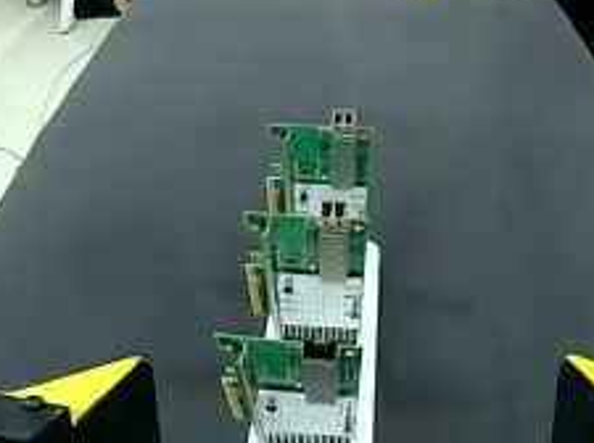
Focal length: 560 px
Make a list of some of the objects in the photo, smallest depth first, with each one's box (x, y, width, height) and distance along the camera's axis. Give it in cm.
- green circuit board: [214, 332, 148, 66], 23.0 cm
- green circuit board: [246, 203, 124, 79], 28.7 cm
- green circuit board: [267, 108, 108, 106], 35.0 cm

